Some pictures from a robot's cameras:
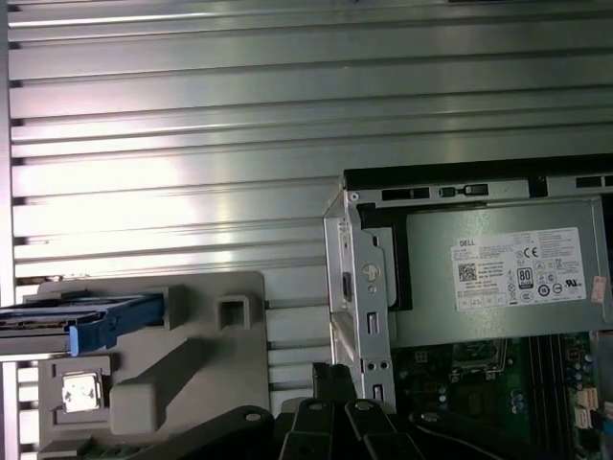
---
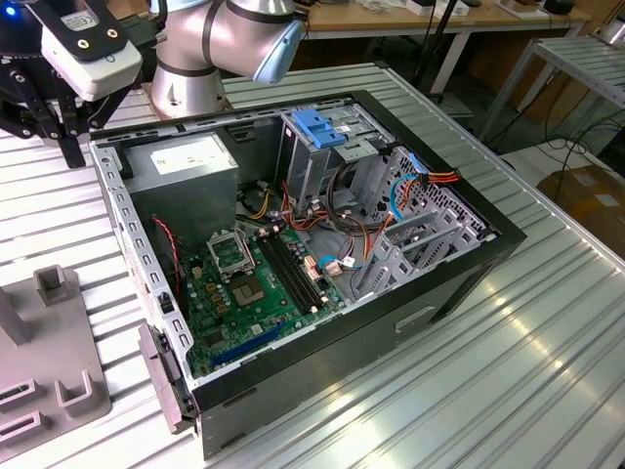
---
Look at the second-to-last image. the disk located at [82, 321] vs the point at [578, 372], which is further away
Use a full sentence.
Ranking the disk located at [82, 321] and the point at [578, 372] by depth, the farther comes out as the point at [578, 372].
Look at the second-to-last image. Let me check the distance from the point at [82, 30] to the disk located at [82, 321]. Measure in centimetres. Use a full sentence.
Going straight from the point at [82, 30] to the disk located at [82, 321] covers 32.3 cm.
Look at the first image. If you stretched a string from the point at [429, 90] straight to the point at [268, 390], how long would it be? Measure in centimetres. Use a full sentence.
Measured point to point, the point at [429, 90] and the point at [268, 390] are 34.1 cm apart.
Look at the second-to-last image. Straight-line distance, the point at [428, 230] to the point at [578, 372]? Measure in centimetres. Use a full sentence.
The distance of the point at [428, 230] from the point at [578, 372] is about 26.3 cm.
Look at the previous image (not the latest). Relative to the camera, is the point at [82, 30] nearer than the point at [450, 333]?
no
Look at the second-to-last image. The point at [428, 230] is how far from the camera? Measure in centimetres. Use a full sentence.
Along the camera's viewing axis, the point at [428, 230] is 21.9 cm out.
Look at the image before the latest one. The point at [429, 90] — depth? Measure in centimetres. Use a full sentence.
As far as I can tell, the point at [429, 90] is 38.9 cm from the camera.
